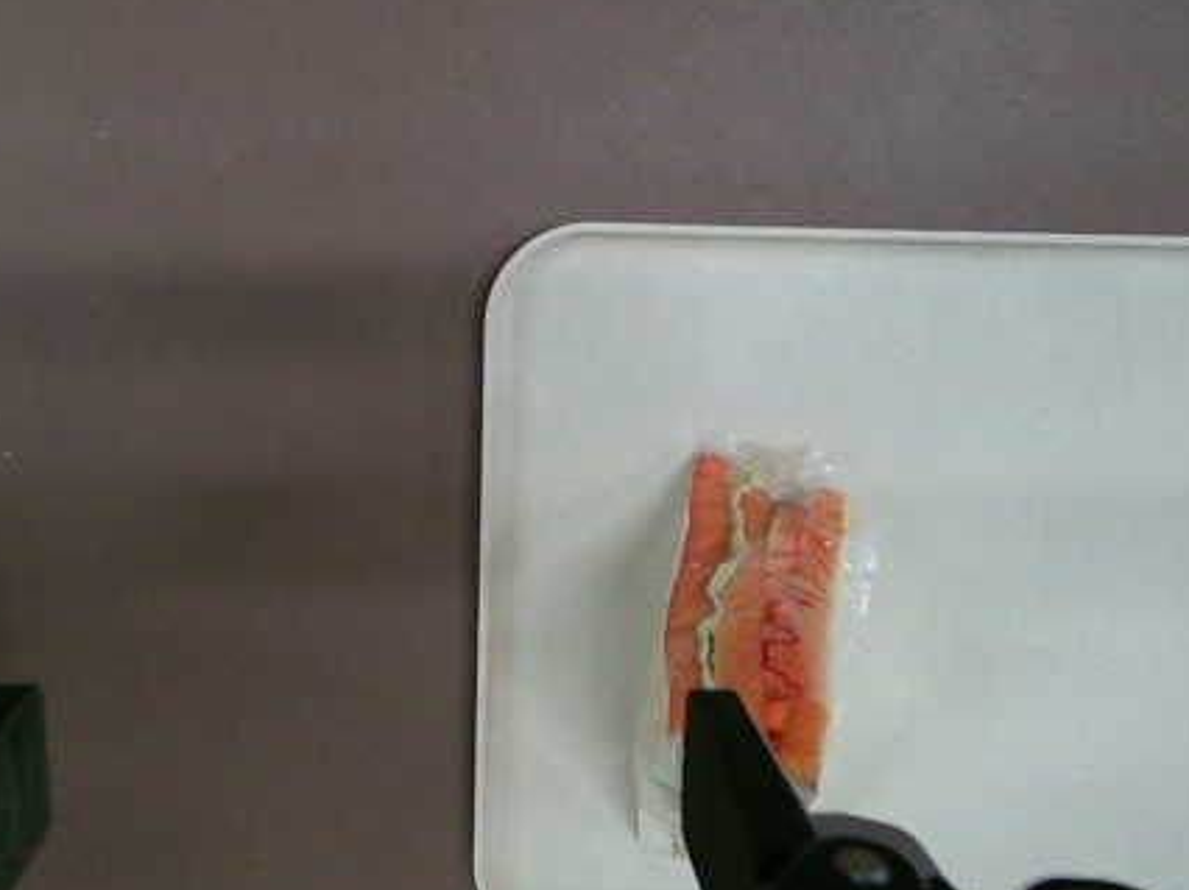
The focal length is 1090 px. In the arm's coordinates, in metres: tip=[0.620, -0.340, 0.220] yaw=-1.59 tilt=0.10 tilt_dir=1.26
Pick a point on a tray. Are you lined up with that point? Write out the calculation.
Tray: at (1117, 397)
Where the gripper would land: (475, 421)
Gap right in the image ≈ 0.212 m
Gap up in the image ≈ 0.010 m
Image right, in the arm's axes = (cos(yaw), sin(yaw)) = (cos(-1.59), sin(-1.59)) = (-0.019, -1.000)
Image up, in the arm's axes = (-sin(yaw), cos(yaw)) = (1.000, -0.019)
Move = gap right × image right + gap up × image up = 0.212 × (-0.019, -1.000) + 0.010 × (1.000, -0.019) = (0.006, -0.212) m
Target = tip + move = (0.620, -0.340) + (0.006, -0.212) = (0.626, -0.552) m
Length of the move = √(0.006² + (-0.212)²) = 0.212 m
Lined up (within 0.02 m)? 0.212 ≥ 0.02, so no
